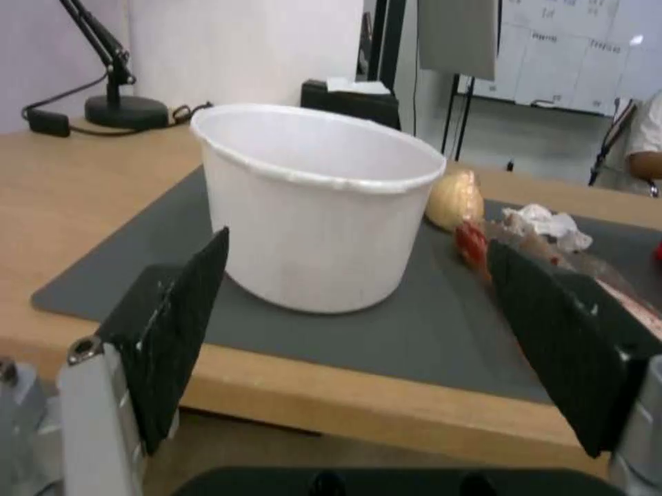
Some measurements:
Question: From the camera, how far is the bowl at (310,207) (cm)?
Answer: 21.8 cm

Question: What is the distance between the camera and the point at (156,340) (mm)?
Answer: 81 mm

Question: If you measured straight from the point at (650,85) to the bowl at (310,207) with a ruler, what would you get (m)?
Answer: 3.543 m

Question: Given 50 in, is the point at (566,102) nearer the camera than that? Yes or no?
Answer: No

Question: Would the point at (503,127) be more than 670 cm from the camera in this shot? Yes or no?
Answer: No

